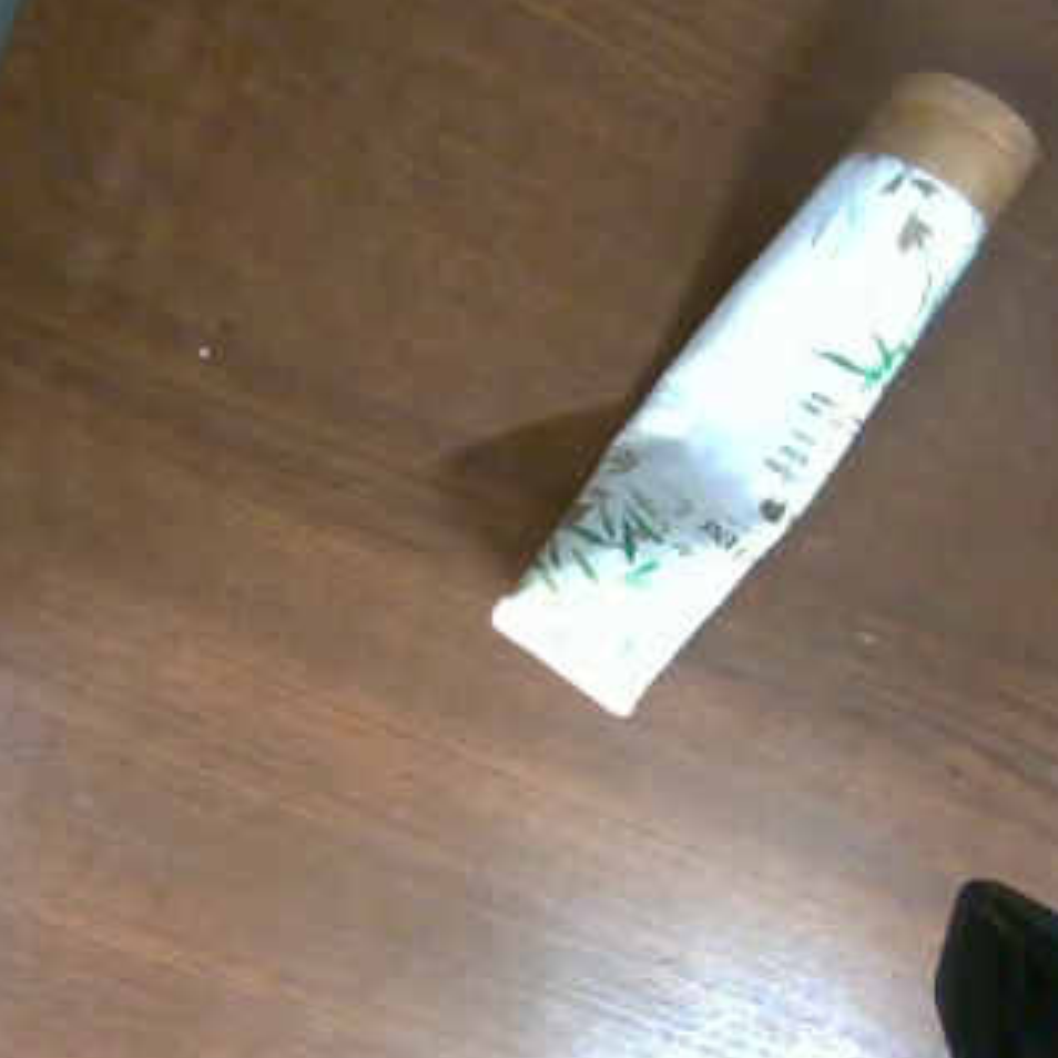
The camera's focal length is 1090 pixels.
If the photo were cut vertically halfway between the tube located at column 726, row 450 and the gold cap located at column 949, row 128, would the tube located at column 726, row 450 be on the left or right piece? left
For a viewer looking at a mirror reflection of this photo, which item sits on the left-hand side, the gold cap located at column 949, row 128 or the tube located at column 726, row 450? the gold cap
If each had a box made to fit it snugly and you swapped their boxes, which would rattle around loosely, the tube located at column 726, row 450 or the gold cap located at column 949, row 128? the gold cap
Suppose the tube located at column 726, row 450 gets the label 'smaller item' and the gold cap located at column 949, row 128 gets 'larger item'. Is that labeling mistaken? yes
